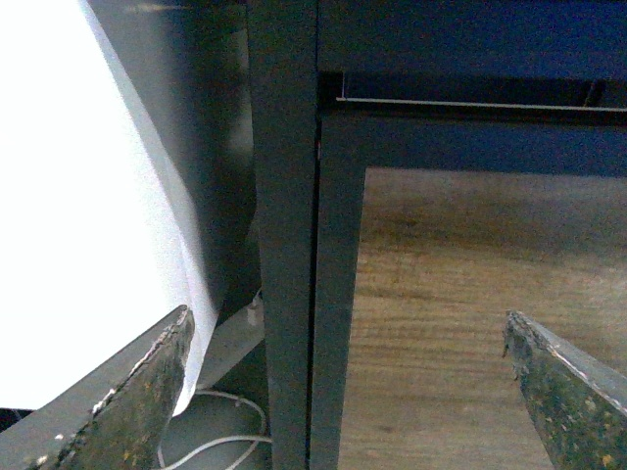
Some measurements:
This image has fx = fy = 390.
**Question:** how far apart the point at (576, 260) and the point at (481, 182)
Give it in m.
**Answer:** 0.091

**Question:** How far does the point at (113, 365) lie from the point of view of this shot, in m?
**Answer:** 0.074

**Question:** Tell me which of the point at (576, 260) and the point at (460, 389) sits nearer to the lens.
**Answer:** point at (576, 260)

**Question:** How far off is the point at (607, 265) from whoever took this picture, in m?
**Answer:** 0.242

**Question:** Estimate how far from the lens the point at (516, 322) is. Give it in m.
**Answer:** 0.095

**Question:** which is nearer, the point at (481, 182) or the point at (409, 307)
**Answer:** point at (481, 182)

